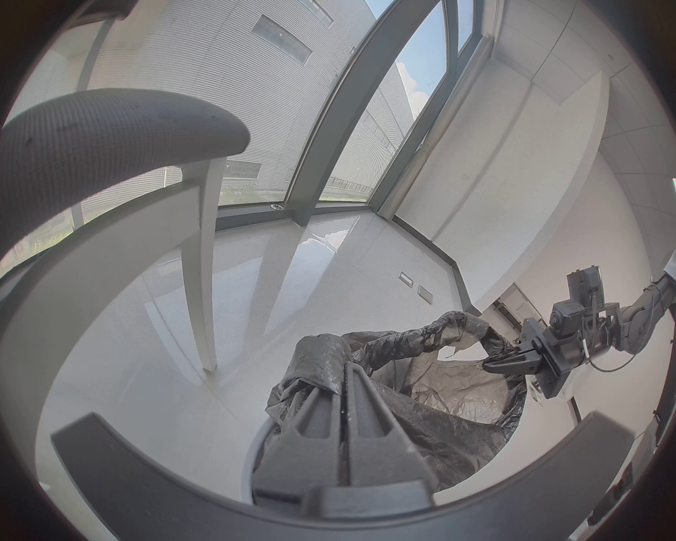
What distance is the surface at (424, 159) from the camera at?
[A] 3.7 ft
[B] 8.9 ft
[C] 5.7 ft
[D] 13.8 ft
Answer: C
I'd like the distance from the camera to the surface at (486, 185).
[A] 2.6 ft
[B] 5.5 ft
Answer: B
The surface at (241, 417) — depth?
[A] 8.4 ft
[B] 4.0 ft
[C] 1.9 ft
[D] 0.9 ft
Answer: D
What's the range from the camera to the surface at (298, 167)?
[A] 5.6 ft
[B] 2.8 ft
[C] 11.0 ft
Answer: B
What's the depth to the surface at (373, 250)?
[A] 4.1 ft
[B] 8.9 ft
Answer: A
